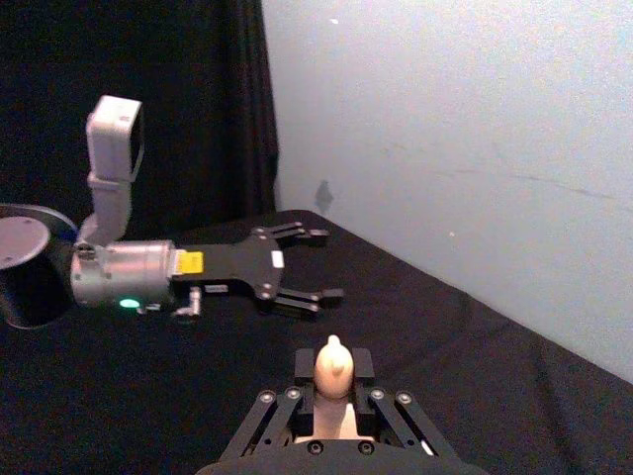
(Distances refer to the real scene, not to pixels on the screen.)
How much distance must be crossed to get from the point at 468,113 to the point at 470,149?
0.147ft

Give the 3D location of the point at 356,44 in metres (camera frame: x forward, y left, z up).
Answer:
(0.625, -0.068, 0.313)

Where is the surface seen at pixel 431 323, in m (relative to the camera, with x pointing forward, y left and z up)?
(0.481, -0.145, -0.105)

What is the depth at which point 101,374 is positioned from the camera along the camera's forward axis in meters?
0.404

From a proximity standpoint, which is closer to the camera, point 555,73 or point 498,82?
point 555,73

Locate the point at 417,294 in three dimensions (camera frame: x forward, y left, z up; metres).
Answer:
(0.542, -0.144, -0.079)

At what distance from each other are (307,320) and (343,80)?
486 mm

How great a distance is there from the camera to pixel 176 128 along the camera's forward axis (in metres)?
0.870

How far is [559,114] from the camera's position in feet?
1.278

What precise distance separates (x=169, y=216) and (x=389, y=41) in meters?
0.626

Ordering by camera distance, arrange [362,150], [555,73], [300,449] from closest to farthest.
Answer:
[300,449] → [555,73] → [362,150]

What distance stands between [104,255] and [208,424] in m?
0.174

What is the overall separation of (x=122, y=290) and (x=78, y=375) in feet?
0.523

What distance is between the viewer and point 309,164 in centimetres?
84.6

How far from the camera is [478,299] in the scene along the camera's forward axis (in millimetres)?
531

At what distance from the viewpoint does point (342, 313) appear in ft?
1.674

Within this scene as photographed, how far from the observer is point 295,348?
17.61 inches

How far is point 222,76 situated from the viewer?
0.888m

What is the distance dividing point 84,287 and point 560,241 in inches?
18.23

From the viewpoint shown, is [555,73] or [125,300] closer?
[125,300]

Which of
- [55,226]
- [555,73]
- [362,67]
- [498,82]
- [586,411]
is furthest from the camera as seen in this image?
[362,67]

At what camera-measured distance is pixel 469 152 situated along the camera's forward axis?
49.1cm
